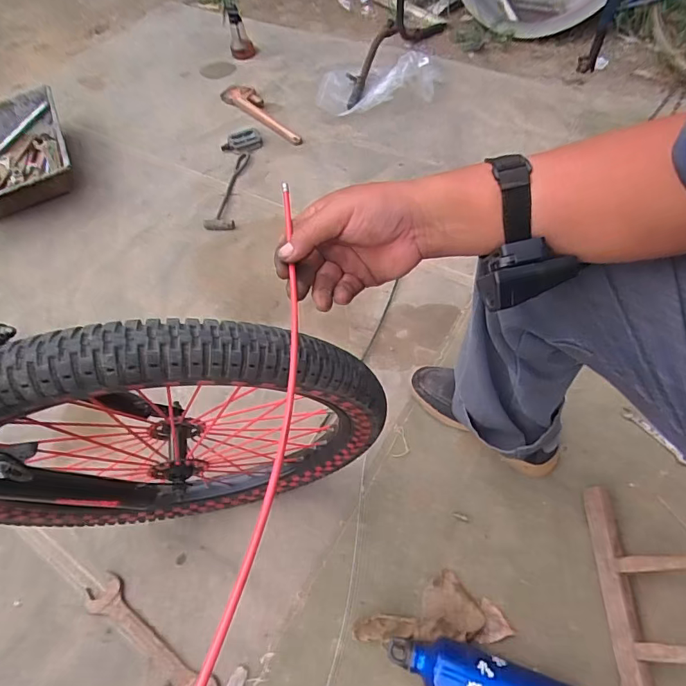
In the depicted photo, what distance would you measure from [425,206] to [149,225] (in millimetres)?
990

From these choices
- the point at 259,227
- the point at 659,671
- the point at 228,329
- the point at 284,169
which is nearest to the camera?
the point at 228,329

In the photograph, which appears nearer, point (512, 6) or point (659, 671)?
point (659, 671)

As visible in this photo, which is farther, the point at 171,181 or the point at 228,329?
the point at 171,181

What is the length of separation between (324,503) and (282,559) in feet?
0.342

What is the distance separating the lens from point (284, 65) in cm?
154.5

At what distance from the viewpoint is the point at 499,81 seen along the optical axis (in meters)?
1.307

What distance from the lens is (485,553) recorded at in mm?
679

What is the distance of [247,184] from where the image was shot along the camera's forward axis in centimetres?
122.3

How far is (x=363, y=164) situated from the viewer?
3.992 feet

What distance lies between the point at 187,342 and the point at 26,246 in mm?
1086

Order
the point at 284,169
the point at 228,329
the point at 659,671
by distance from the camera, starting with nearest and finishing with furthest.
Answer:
the point at 228,329, the point at 659,671, the point at 284,169

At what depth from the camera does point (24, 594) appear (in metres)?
0.696

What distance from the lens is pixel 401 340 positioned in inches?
36.08

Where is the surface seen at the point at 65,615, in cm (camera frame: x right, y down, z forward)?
(-41.3, 40.6, 67.9)

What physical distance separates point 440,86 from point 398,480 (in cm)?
112.9

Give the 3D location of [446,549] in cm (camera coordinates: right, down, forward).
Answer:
(15.7, 31.2, 68.9)

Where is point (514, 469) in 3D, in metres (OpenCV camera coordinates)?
(0.279, 0.205, 0.740)

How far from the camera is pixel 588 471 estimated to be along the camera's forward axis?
72.8 cm

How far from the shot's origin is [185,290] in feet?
3.365

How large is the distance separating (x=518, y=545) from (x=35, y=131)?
5.543 feet

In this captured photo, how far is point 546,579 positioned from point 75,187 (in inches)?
57.11
